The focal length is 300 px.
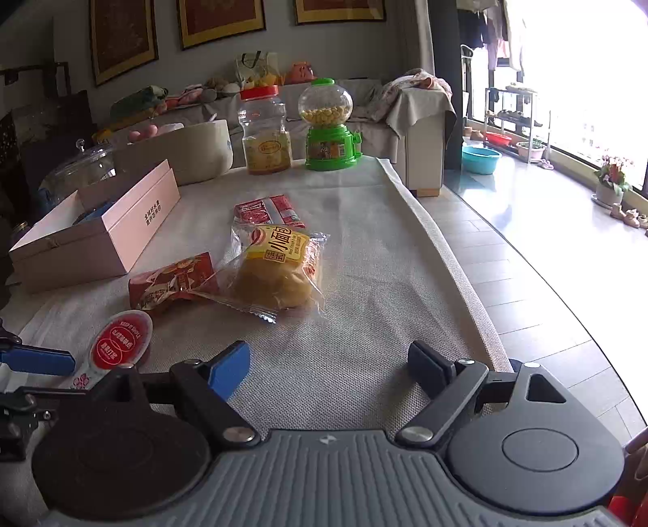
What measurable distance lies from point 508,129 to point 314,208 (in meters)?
3.830

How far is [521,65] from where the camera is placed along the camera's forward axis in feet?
6.784

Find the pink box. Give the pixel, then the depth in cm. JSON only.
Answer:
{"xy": [134, 227], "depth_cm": 28.3}

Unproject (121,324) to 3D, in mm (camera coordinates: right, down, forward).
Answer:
(-144, 34, 173)

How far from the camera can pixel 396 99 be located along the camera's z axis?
1408 mm

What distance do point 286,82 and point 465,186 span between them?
147.9 cm

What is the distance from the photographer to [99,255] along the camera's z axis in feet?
0.801

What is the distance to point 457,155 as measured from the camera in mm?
2067

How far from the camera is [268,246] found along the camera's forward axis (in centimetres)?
19.4

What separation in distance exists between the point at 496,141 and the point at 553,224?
2.157 metres

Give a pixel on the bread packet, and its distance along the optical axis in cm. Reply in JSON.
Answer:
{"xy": [280, 264], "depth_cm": 18.6}

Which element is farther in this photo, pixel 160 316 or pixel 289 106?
pixel 289 106

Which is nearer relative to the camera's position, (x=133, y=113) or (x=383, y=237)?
(x=383, y=237)

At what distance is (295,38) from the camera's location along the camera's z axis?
5.773 ft

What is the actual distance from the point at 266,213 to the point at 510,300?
944mm

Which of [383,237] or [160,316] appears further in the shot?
[383,237]

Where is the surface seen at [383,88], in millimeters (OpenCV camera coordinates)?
(330, -1107, 1540)

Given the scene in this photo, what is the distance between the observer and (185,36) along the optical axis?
162.5 centimetres

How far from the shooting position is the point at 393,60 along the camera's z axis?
187.9cm
